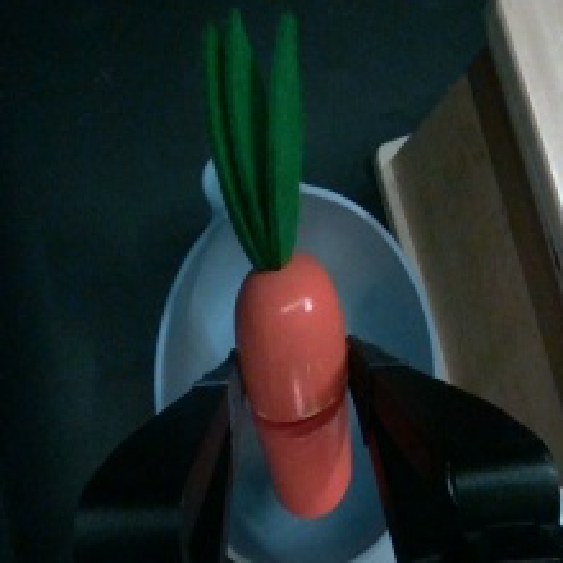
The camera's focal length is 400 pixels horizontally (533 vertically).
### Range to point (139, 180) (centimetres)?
Looks like 24.3 cm.

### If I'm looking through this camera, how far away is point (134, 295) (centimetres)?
23.4 cm.

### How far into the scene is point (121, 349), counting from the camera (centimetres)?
Estimated at 23.0 cm.

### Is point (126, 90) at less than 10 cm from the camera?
no

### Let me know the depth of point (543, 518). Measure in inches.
2.8 in or so.

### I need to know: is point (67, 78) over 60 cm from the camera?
no

